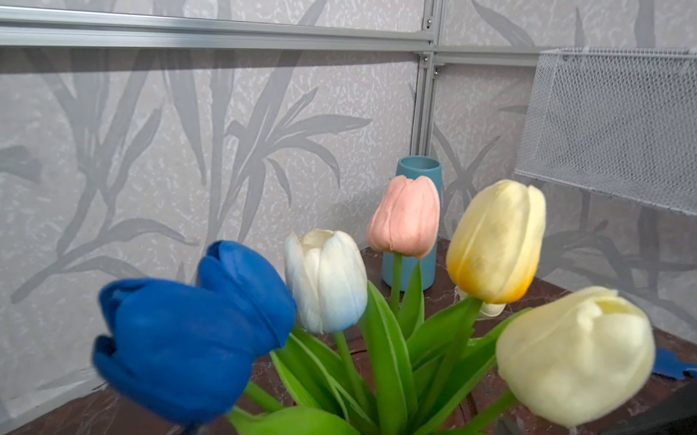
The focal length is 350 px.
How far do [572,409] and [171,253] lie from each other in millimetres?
528

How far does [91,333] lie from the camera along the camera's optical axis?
0.461m

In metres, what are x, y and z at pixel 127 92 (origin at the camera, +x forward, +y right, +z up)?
(0.426, -0.264, 0.138)

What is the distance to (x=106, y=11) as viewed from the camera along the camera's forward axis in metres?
0.393

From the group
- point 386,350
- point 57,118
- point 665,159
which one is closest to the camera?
point 386,350

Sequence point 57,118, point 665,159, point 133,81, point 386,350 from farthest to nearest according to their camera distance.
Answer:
point 665,159 → point 133,81 → point 57,118 → point 386,350

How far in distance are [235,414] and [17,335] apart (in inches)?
18.02

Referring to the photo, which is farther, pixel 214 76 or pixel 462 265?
pixel 214 76

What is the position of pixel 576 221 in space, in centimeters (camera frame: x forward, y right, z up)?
(65.7, 43.6, -0.9)

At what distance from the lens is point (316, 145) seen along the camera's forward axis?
0.653 meters

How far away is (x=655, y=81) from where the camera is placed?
0.513m

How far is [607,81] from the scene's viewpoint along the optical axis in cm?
55.3

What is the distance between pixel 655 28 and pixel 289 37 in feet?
1.767

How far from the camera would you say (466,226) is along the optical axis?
13.4cm

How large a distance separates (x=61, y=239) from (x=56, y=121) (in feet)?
0.418

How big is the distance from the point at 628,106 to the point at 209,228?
0.675 m

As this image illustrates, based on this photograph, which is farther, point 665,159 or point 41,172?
point 665,159

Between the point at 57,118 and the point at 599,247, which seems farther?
the point at 599,247

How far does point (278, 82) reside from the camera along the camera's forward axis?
22.20 inches

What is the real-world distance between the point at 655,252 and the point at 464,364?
0.633m

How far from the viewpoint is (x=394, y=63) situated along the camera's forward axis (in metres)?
0.731

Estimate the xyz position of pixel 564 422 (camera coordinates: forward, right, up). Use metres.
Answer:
(0.104, 0.068, -0.061)

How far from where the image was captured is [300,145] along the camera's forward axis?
24.60 inches
